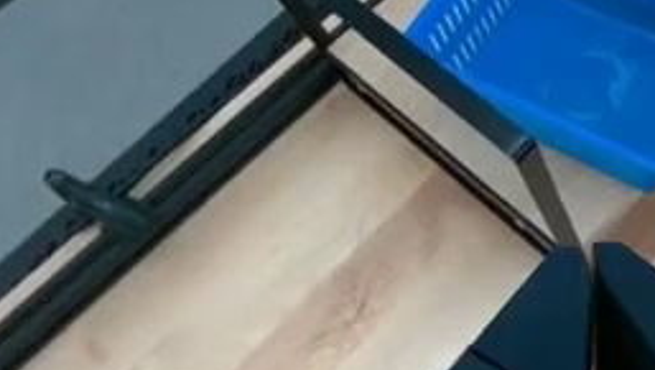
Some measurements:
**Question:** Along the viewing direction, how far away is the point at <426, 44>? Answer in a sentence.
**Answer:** The depth is 0.429 metres.

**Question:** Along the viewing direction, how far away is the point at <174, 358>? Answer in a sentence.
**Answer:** The depth is 0.493 metres.

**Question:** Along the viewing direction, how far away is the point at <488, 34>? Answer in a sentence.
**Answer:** The depth is 0.456 metres.

